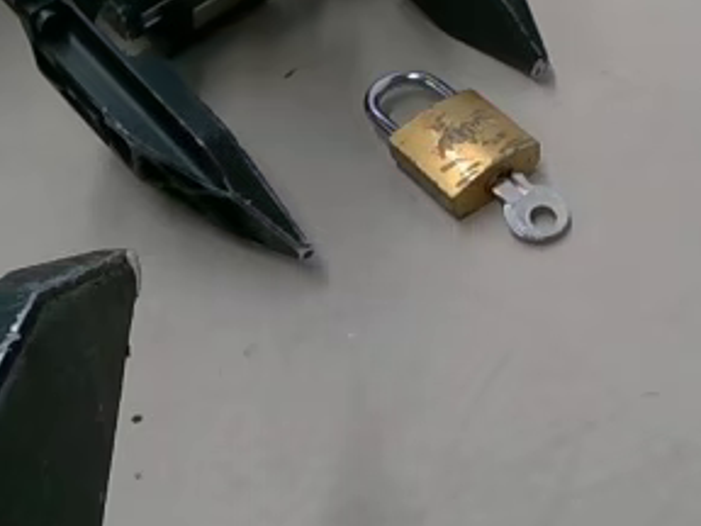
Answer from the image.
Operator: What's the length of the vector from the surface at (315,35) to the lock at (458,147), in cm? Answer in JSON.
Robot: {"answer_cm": 6.6}
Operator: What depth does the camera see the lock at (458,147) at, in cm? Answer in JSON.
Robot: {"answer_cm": 20.0}
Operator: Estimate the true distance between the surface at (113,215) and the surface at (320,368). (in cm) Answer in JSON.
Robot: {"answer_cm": 6.6}
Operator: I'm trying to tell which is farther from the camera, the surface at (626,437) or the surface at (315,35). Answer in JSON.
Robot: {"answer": "surface at (315,35)"}
